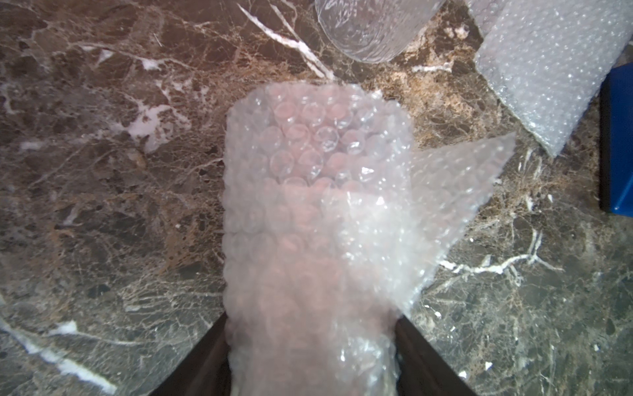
Looking through the camera, the flat bubble wrap sheet at pixel (548, 68) is about 0.21 m away.
Of the spot at (446, 317) and the spot at (224, 346), the more distant from the viewpoint is the spot at (446, 317).
Relative to the camera, the spot at (533, 120) sits at a depth of 0.21 m.
